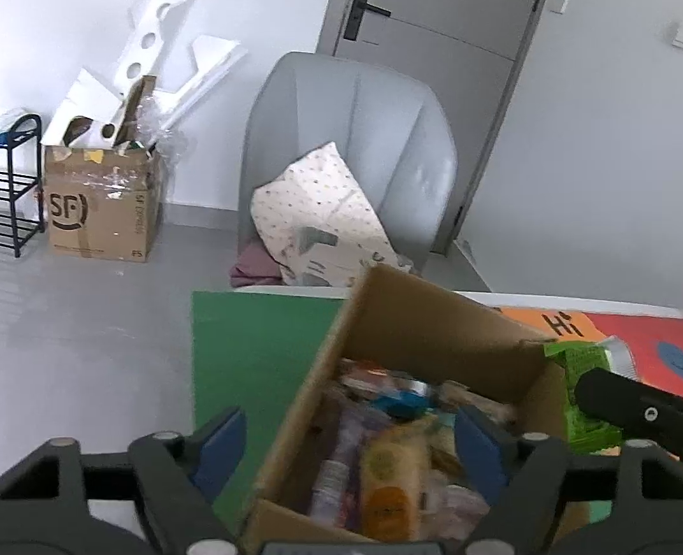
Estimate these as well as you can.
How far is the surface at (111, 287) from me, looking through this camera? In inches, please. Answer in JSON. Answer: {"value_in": 58.5}
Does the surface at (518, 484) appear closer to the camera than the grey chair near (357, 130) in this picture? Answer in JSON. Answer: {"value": true}
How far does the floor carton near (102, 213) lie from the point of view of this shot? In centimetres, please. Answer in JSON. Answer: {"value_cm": 147.9}
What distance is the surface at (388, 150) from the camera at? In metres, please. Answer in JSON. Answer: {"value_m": 1.038}
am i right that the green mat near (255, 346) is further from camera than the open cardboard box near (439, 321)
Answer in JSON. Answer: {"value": true}
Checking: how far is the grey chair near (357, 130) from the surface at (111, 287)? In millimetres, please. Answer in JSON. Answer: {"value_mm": 1005}
